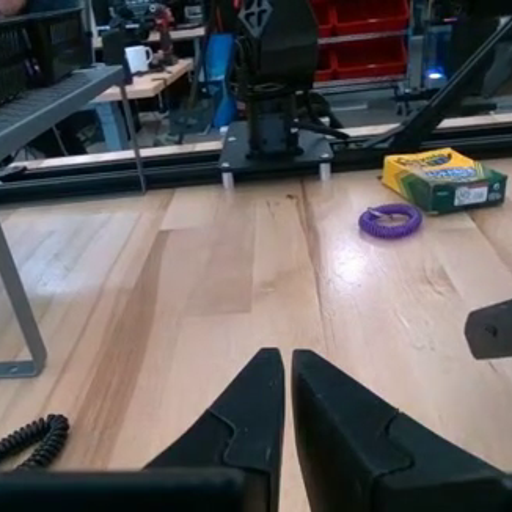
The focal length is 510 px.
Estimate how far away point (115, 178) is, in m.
0.583
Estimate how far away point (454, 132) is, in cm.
57.7
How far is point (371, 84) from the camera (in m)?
3.591
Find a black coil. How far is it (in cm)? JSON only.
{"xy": [46, 432], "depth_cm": 26.1}
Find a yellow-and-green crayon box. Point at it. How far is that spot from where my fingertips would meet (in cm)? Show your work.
Where the fingertips would meet: at (288, 376), depth ~ 11.0 cm
Yellow-and-green crayon box: at (442, 179), depth ~ 44.5 cm
Ahead = object depth - fingertip depth = 44.5 - 11.0 = 33.5 cm
Right of the fingertips ~ 16.6 cm
Down from the fingertips ~ -11.3 cm
Total distance = sqrt(ahead**2 + right**2 + down**2) = sqrt(33.5**2 + 16.6**2 + (-11.3)**2) = 39.1 cm
